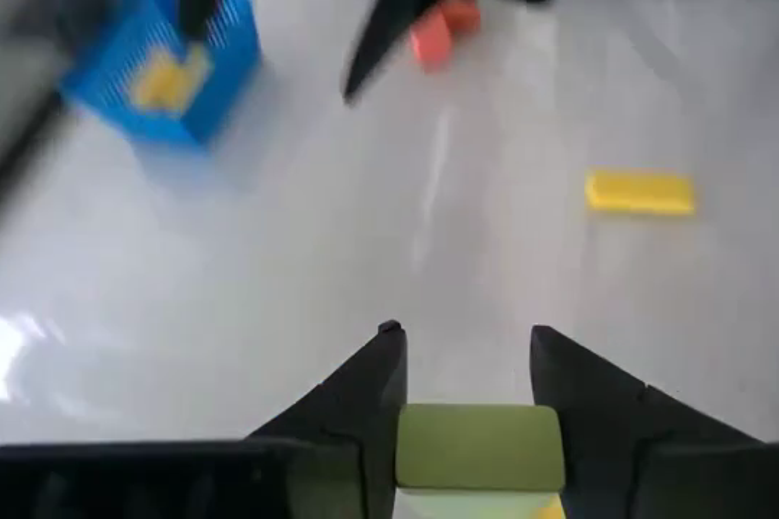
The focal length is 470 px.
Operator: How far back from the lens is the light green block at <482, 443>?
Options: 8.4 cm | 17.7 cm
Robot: 8.4 cm
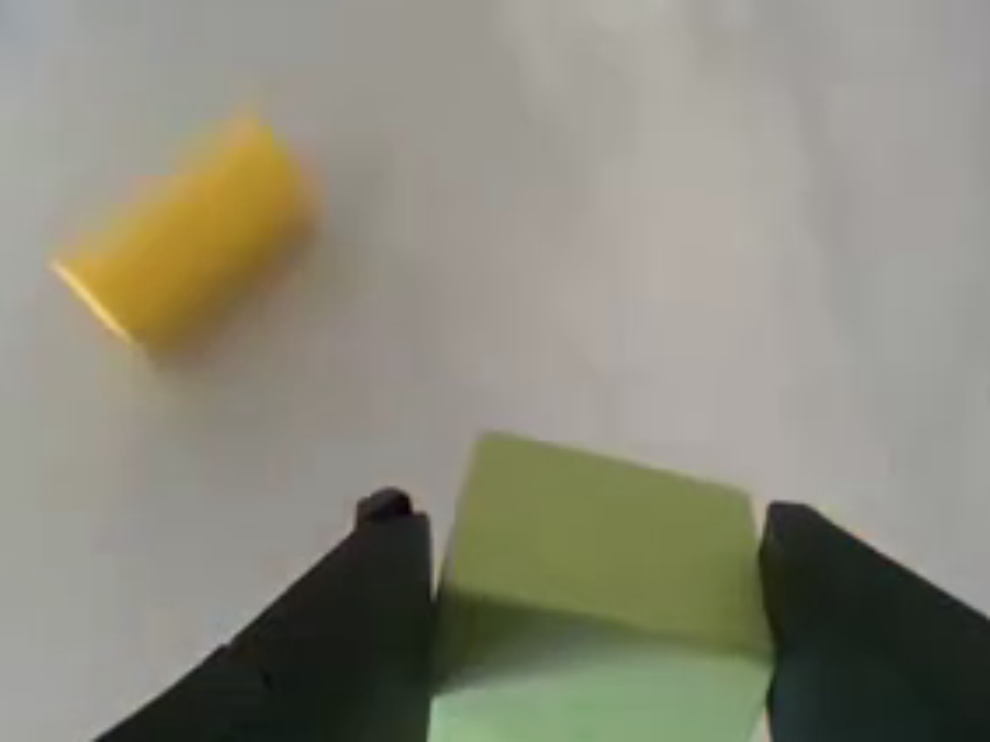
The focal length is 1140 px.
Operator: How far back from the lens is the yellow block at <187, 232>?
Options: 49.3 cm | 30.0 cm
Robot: 30.0 cm
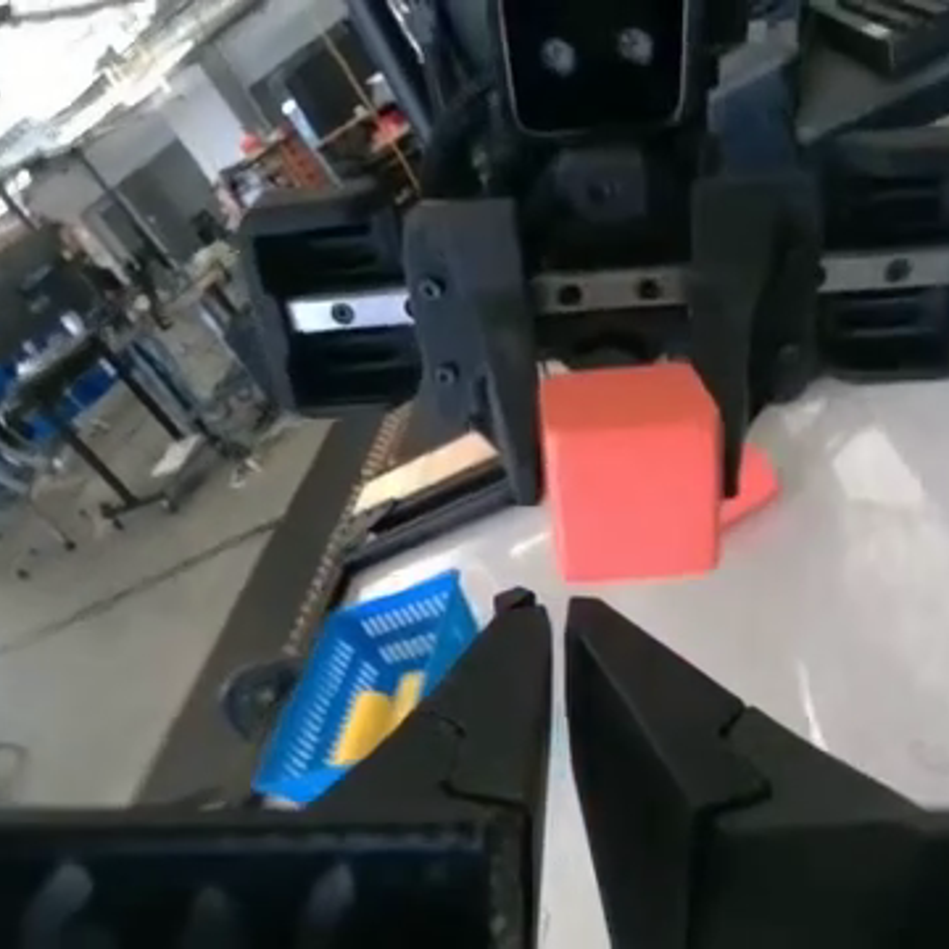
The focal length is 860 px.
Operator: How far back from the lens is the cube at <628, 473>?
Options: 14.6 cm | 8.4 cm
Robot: 14.6 cm
